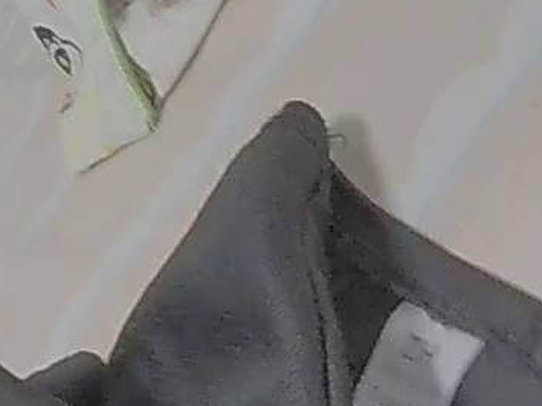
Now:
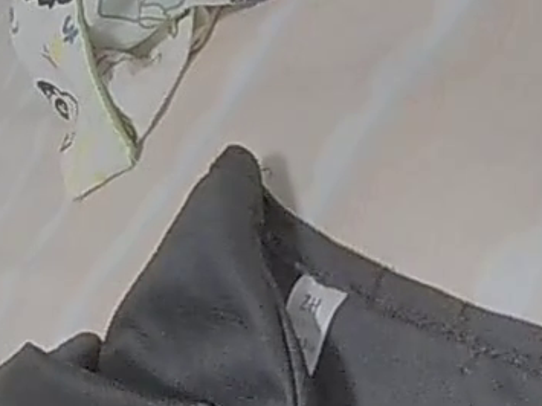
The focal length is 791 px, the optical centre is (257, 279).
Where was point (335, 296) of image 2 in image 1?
[464, 343]
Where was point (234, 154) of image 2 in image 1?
[293, 115]
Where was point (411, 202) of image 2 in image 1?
out of view
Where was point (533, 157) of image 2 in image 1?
out of view
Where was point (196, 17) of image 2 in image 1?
out of view
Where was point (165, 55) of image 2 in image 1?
out of view
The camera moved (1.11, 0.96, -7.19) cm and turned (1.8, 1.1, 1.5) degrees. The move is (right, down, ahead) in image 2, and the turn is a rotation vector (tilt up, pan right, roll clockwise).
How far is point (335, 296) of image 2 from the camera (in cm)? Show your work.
Match in image 1: (464, 343)
Lens distortion: small
With the camera's turn undone = (464, 343) rotated by (-1.8, -1.1, -1.5) degrees = (450, 362)
Shift in x = 450 - 335 = 115 px
Pixels from centre = 450 - 257 = 193 px
Depth = (focal length * move right - pixels from centre * move ahead) / shift = (791 * 1.11 - 193 * (-7.19)) / 115 = (878.01 - (-1387.67)) / 115 = 2265.68 / 115 = 19.7 cm
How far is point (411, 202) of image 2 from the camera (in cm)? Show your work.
Match in image 1: out of view, so can't triangulate
Estimated depth ≈ 19.1 cm
